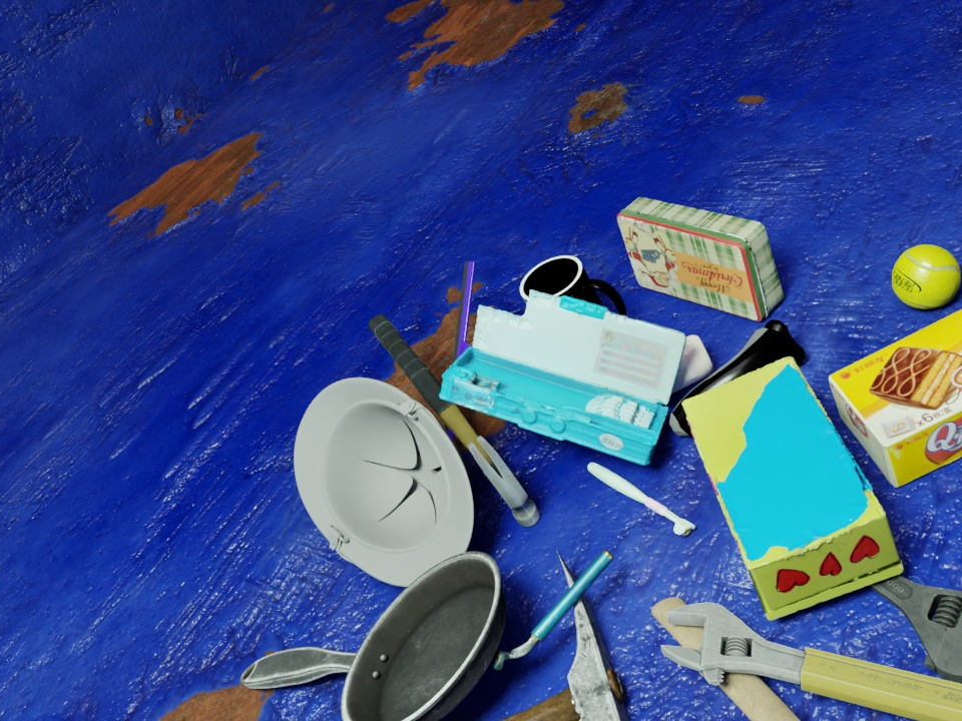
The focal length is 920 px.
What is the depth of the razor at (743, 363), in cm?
95.2
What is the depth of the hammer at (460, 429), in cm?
101.9
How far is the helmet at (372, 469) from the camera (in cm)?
100.4
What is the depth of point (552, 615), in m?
0.80
